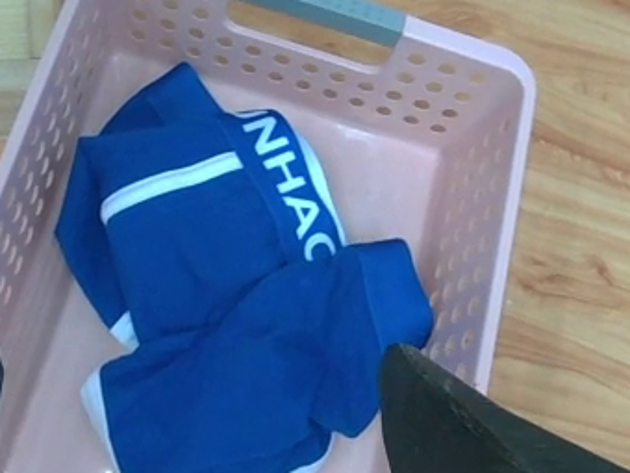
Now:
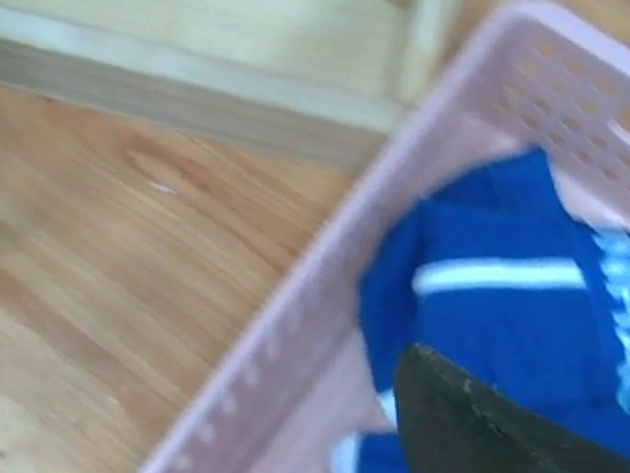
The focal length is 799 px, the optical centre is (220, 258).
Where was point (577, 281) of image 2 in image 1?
[236, 166]
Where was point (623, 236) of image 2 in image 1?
[267, 116]
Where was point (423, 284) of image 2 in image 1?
[107, 213]
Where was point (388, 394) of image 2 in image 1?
[116, 324]
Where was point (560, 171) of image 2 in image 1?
[208, 78]
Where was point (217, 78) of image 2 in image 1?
out of view
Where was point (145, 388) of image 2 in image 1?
out of view
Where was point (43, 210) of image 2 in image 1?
out of view
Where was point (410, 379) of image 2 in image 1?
on the gripper
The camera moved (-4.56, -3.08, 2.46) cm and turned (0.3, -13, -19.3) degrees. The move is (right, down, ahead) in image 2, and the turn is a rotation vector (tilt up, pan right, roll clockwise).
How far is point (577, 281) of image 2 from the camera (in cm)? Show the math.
In image 1: (236, 166)
Lens distortion: small
Without the rotation = (236, 166) rotated by (-0.3, 13, 19.3) degrees = (448, 209)
Disparity in x = 448 − 577 = -129 px
Pixels from centre = 448 − 220 = 228 px
Depth = (focal length × move right − pixels from centre × move ahead) ÷ disparity = (799 × (-4.56) − 228 × 2.46) ÷ (-129) = (-3643.44 − 560.88) ÷ (-129) = -4204.32 ÷ (-129) = 32.6 cm
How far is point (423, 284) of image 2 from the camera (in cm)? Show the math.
In image 1: (107, 213)
Lens distortion: small
Without the rotation = (107, 213) rotated by (-0.3, 13, 19.3) degrees = (306, 213)
Disparity in x = 306 − 423 = -117 px
Pixels from centre = 306 − 220 = 86 px
Depth = (focal length × move right − pixels from centre × move ahead) ÷ disparity = (799 × (-4.56) − 86 × 2.46) ÷ (-117) = (-3643.44 − 211.56) ÷ (-117) = -3855 ÷ (-117) = 32.9 cm
